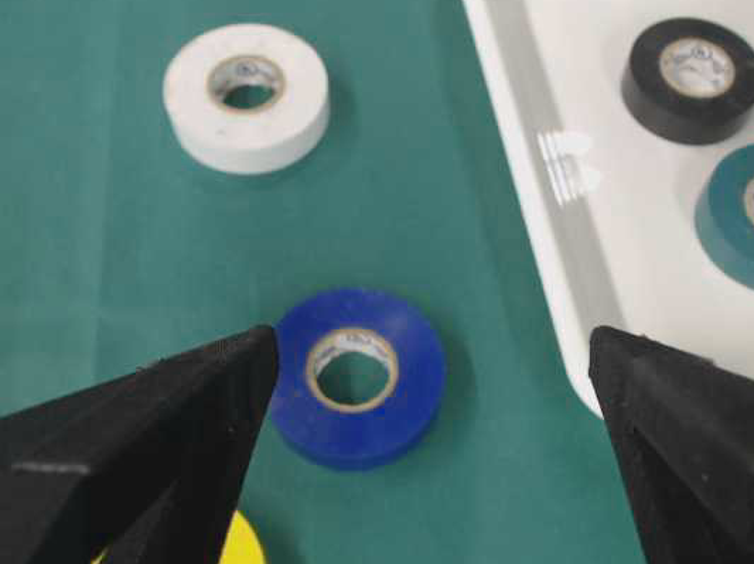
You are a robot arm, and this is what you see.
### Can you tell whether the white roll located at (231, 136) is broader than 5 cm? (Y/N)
Y

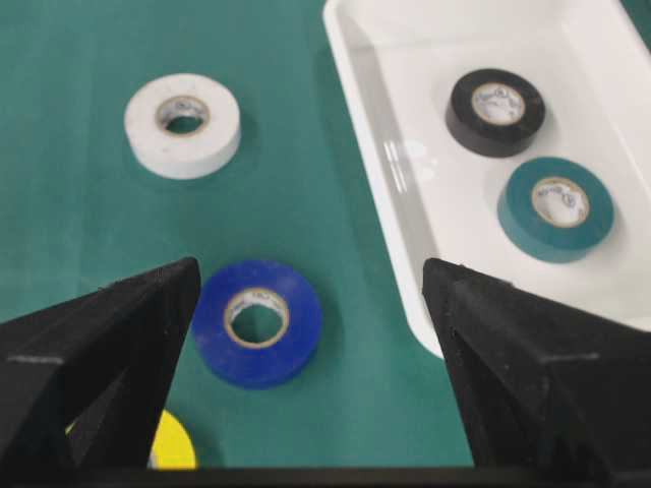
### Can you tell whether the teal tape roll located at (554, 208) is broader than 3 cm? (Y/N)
Y

